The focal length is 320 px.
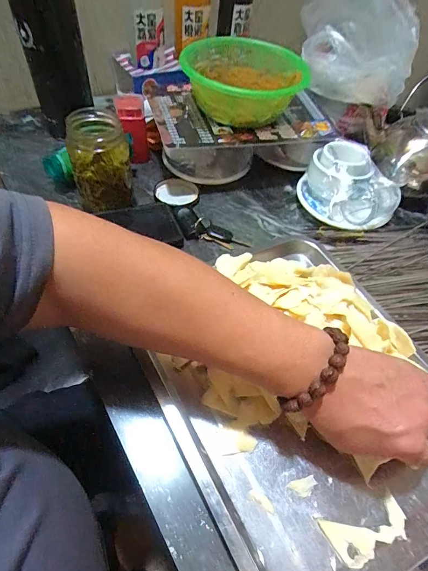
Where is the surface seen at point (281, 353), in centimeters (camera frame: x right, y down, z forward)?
(5.0, 5.4, 23.8)

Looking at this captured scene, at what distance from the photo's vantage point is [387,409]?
23.6 cm

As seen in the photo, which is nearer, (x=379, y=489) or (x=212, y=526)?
(x=212, y=526)

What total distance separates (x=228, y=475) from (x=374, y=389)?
14.7cm

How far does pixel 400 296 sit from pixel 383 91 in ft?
1.39

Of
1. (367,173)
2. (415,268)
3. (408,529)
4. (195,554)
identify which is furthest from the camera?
(367,173)

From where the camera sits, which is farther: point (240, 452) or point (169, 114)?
point (169, 114)

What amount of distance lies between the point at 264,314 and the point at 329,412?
0.09 m

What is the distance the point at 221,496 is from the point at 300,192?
46.5 cm

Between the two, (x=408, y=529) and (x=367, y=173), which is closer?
(x=408, y=529)

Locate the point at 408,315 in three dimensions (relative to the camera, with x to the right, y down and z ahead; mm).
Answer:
(242, 46, 415)

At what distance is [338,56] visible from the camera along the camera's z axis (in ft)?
2.11

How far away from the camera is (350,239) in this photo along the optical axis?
0.49 metres

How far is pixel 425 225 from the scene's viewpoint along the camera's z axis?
50.9cm

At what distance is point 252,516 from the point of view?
0.809 ft

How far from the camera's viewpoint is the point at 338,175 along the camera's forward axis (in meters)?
0.51

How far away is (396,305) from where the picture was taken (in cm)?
42.3

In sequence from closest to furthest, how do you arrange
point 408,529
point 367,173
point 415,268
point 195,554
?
point 195,554, point 408,529, point 415,268, point 367,173

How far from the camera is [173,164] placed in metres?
0.58

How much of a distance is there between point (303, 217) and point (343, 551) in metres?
0.44

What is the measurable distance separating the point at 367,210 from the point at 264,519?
441mm

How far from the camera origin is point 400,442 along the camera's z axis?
0.740 ft

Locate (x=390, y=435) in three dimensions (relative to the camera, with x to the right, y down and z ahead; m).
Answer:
(0.132, 0.114, 0.228)
